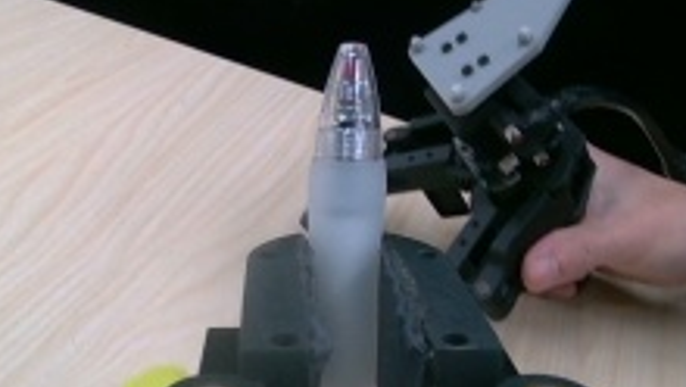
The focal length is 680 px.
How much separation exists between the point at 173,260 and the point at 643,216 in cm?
22.3

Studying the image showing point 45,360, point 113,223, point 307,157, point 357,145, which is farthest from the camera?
point 307,157

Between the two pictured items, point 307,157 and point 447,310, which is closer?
point 447,310

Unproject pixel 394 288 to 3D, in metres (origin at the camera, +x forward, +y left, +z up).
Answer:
(0.092, -0.007, -0.013)

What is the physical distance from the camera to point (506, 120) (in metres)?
0.278

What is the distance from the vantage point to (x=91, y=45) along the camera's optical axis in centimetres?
51.2

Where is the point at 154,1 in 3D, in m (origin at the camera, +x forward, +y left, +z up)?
(1.013, 0.283, 0.285)

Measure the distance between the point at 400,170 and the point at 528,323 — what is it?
104 millimetres

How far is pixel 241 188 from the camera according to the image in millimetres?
399

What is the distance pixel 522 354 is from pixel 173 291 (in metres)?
0.174

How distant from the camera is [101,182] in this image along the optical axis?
1.231ft

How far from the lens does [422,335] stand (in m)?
0.081

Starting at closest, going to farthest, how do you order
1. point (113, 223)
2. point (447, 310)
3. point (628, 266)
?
point (447, 310)
point (628, 266)
point (113, 223)

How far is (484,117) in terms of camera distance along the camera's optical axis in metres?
0.283

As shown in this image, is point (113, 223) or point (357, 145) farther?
point (113, 223)

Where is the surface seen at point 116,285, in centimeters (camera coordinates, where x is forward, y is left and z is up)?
(31.3, 10.8, -4.4)

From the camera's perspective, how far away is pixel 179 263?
1.100 ft

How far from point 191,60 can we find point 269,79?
0.062 m

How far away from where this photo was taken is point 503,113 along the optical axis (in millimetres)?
281

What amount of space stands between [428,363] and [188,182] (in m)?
0.335

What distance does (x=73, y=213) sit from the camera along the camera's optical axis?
34.8cm

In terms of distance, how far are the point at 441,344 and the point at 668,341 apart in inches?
13.55

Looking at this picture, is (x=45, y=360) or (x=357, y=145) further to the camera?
(x=45, y=360)
